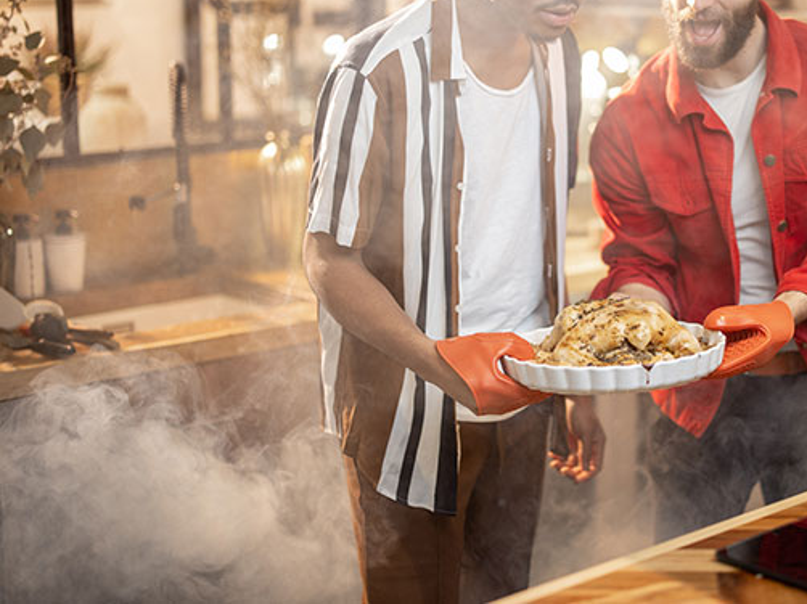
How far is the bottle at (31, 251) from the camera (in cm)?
231.2
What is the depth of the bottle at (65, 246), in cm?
239.8
